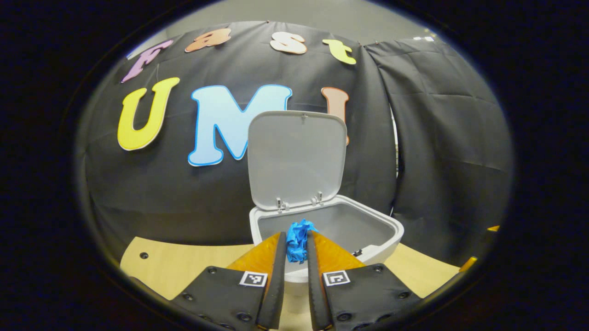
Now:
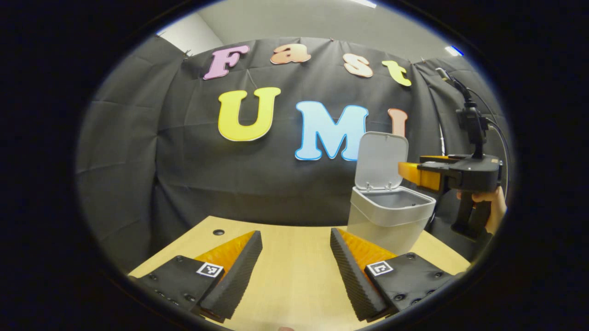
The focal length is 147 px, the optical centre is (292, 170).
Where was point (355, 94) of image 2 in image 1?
[277, 71]
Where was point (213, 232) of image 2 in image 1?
[140, 256]
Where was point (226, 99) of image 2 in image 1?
[128, 101]
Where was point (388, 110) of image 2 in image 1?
[322, 89]
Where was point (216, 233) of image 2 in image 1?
[143, 257]
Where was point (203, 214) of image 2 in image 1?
[130, 235]
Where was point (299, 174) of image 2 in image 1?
[199, 185]
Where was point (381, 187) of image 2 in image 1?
[304, 201]
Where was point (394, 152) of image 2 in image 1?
[321, 141]
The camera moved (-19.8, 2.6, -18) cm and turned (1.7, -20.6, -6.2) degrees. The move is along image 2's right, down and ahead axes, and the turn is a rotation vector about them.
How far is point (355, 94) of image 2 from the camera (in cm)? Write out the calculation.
Match in image 1: (277, 71)
Lens distortion: too large to triangulate
Depth by eye ≈ 69.4 cm
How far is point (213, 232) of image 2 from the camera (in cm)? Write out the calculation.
Match in image 1: (140, 256)
Lens distortion: too large to triangulate
Depth by eye ≈ 60.4 cm
